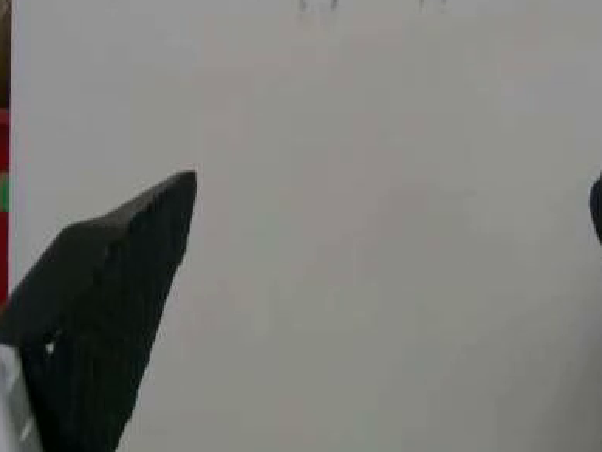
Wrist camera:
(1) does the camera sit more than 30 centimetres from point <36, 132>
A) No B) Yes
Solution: B) Yes
